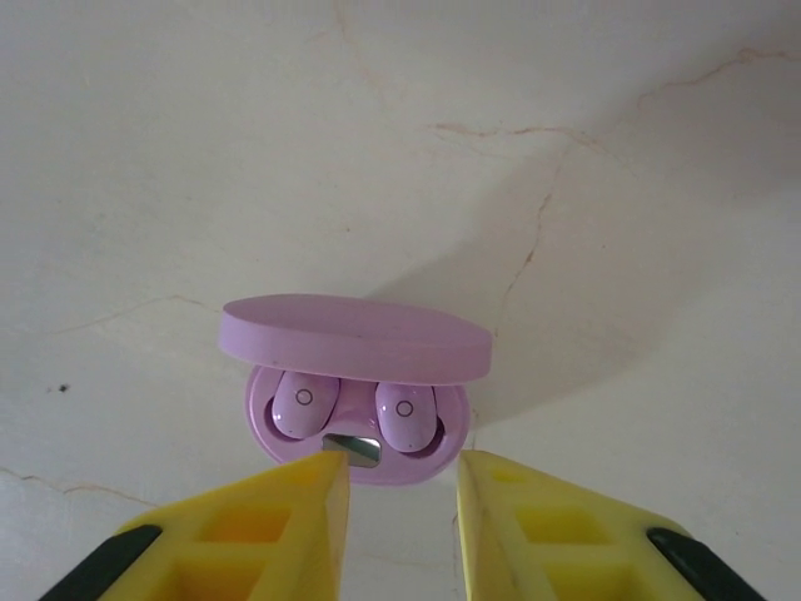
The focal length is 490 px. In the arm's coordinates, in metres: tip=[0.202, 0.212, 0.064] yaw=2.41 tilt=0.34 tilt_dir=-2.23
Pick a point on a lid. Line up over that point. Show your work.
Lid: pixel (448, 357)
Spot straight below the gripper: (407, 421)
Gap right in the picture ≈ 0.008 m
Gap up in the picture ≈ 0.022 m
Picture right, in the arm's axes = (cos(yaw), sin(yaw)) = (cos(2.41), sin(2.41)) = (-0.744, 0.668)
Picture up, in the arm's axes = (-sin(yaw), cos(yaw)) = (-0.668, -0.744)
Move = gap right × picture right + gap up × picture up = 0.008 × (-0.744, 0.668) + 0.022 × (-0.668, -0.744) = (-0.021, -0.011) m
New position = tip + move = (0.202, 0.212) + (-0.021, -0.011) = (0.181, 0.201) m
Distance to move = √((-0.021)² + (-0.011)²) = 0.024 m
Lined up before moving (within 0.02 m)? 0.024 ≥ 0.02, so no
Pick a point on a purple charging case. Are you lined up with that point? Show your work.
Purple charging case: pixel (366, 343)
Spot straight below the gripper: (407, 421)
Gap right in the picture ≈ -0.007 m
Gap up in the picture ≈ 0.026 m
Picture right, in the arm's axes = (cos(yaw), sin(yaw)) = (cos(2.41), sin(2.41)) = (-0.744, 0.668)
Picture up, in the arm's axes = (-sin(yaw), cos(yaw)) = (-0.668, -0.744)
Move = gap right × picture right + gap up × picture up = -0.007 × (-0.744, 0.668) + 0.026 × (-0.668, -0.744) = (-0.012, -0.024) m
New position = tip + move = (0.202, 0.212) + (-0.012, -0.024) = (0.190, 0.188) m
Distance to move = √((-0.012)² + (-0.024)²) = 0.027 m
Lined up (within 0.02 m)? 0.027 ≥ 0.02, so no
